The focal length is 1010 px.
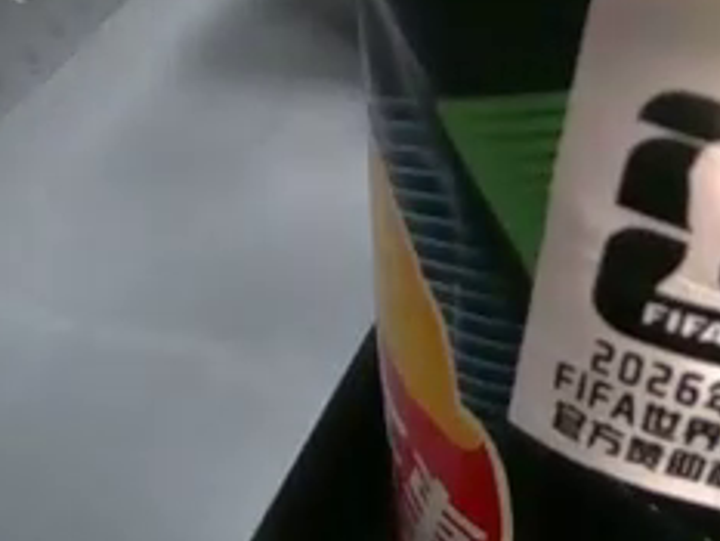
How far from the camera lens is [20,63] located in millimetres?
401

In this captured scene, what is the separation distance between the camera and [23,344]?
30.6 centimetres

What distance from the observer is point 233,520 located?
26.5cm

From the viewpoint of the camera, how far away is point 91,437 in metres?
0.280

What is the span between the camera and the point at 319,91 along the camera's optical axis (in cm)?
44.9

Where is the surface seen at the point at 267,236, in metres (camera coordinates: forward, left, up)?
(0.367, 0.030, 0.011)

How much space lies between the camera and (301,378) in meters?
0.311

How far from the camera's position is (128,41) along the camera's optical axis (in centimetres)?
44.9

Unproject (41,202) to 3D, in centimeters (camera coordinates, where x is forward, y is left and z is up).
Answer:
(35.9, 10.2, 2.1)

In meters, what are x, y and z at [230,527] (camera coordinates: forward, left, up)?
(0.263, 0.032, -0.066)

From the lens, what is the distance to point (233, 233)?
1.194ft

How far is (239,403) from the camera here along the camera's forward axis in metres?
0.300
